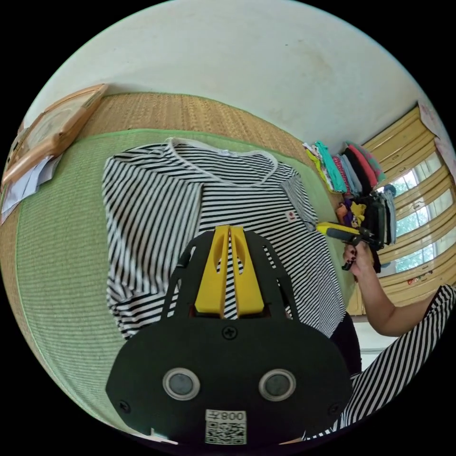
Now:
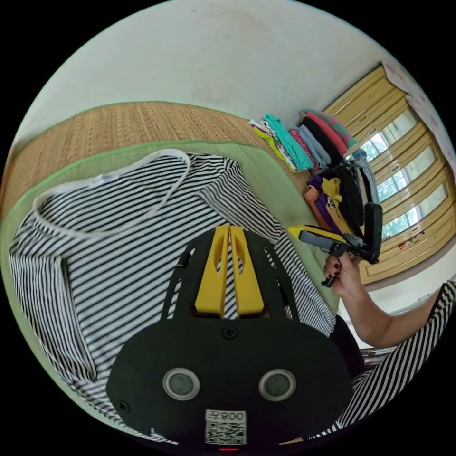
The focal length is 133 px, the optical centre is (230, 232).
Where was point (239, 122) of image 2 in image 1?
[296, 143]
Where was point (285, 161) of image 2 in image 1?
[325, 181]
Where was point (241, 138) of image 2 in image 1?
[298, 156]
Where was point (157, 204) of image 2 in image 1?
[259, 181]
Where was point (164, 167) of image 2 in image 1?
[261, 162]
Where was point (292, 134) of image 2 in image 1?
[334, 161]
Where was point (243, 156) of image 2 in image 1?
[300, 170]
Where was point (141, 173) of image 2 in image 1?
[249, 160]
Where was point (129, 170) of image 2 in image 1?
[243, 155]
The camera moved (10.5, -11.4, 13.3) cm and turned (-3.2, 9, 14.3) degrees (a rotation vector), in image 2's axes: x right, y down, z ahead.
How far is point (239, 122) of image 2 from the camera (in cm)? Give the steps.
Same point in image 1: (296, 143)
Lens distortion: too large to triangulate
Estimated depth ≈ 52.0 cm
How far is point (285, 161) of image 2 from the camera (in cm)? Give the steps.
Same point in image 1: (325, 181)
Lens distortion: too large to triangulate
Estimated depth ≈ 55.5 cm
